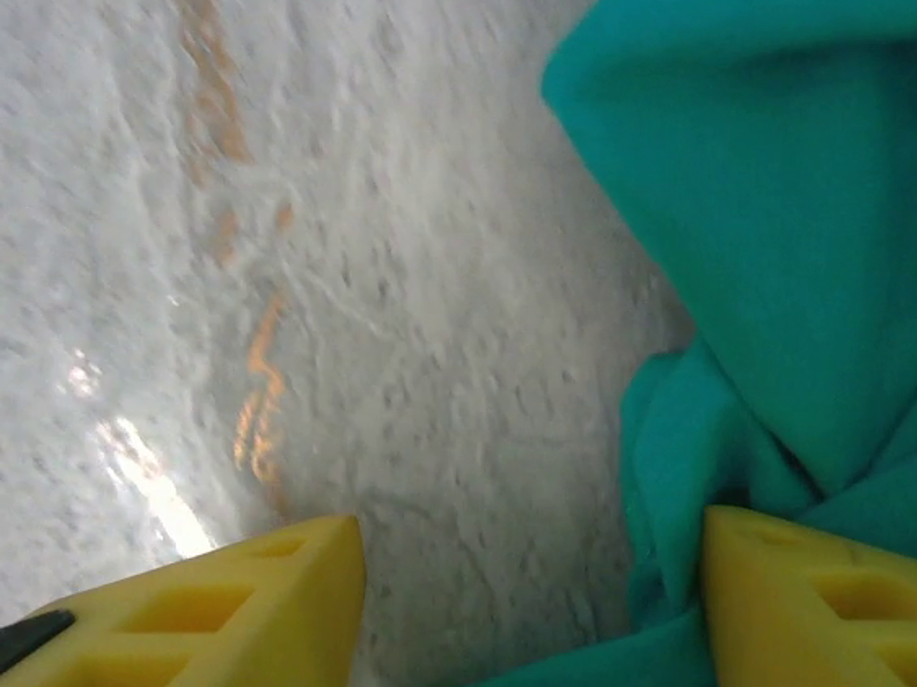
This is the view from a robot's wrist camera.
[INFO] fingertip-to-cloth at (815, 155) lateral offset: right: 1.4 in
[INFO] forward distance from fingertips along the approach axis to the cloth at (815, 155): 0.4 in
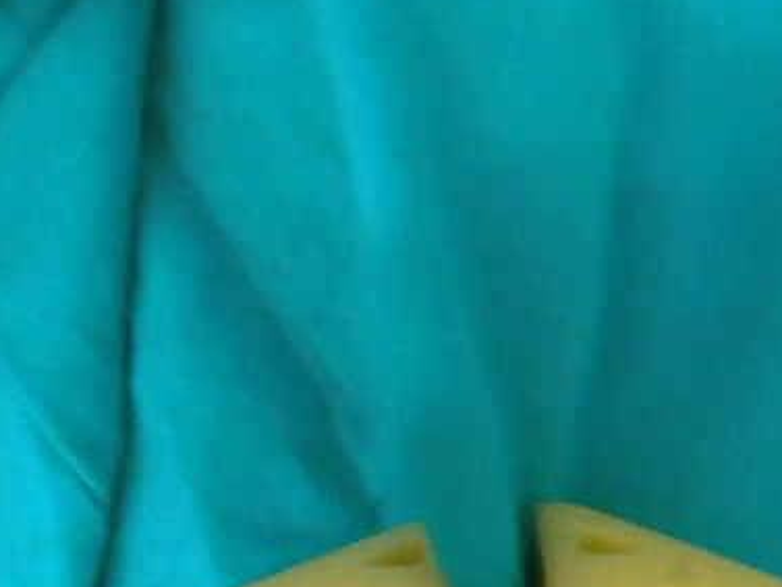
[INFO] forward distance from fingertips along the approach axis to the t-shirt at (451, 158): 1.0 in
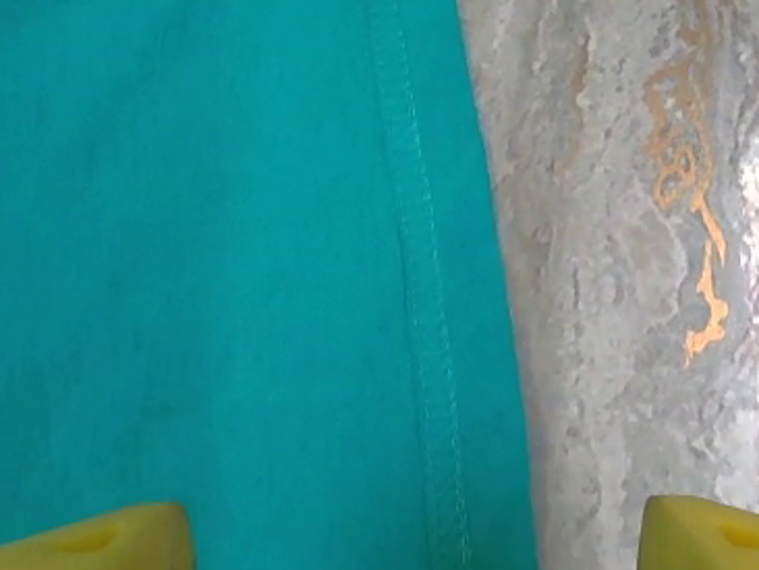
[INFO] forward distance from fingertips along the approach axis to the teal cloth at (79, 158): 3.0 in
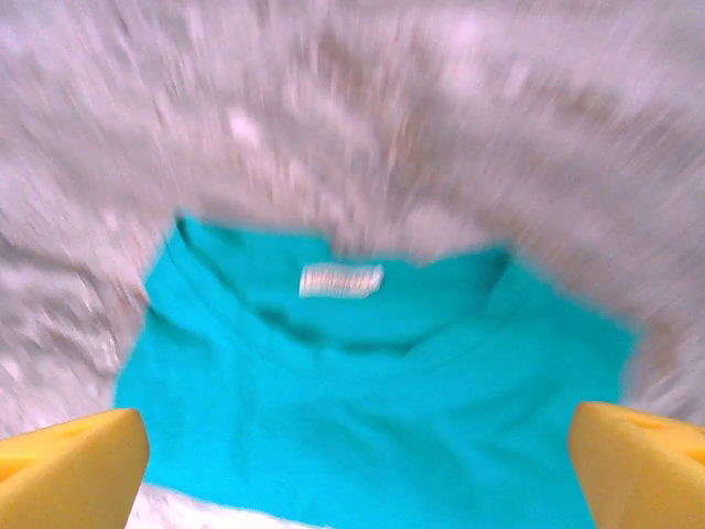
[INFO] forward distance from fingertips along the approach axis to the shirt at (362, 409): 4.5 in
